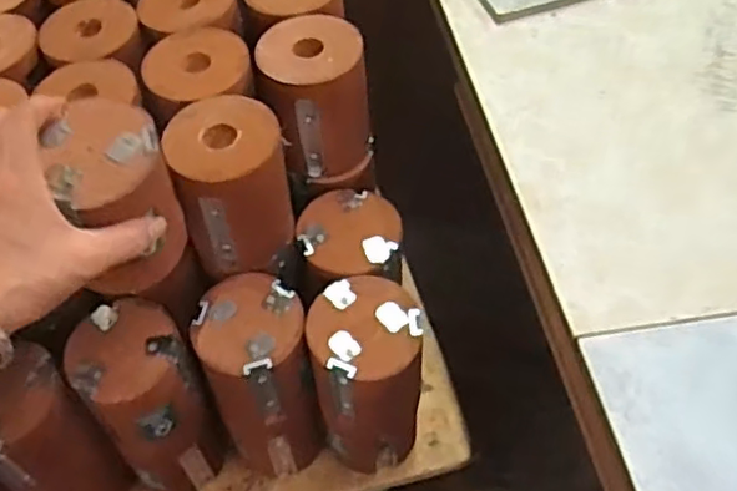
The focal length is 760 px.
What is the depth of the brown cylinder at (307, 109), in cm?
59.0
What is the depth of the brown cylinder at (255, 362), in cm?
59.6
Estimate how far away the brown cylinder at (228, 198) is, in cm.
54.5
